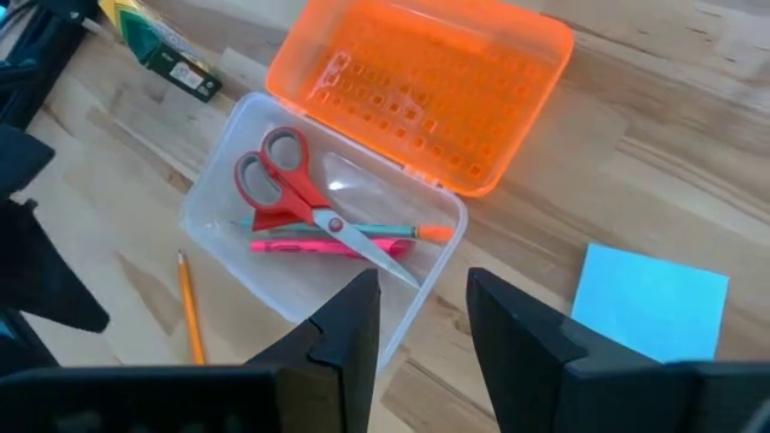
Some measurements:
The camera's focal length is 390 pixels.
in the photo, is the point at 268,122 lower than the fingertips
no
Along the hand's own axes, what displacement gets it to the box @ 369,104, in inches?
left 1.2 inches; up 1.2 inches; forward 9.7 inches
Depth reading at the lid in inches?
12.6 inches
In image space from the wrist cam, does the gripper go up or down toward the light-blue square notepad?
down
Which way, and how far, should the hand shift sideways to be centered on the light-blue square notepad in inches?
right 5.8 inches
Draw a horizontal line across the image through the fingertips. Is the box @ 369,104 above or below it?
above
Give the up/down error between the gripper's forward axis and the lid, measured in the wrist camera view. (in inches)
up 2.1 inches
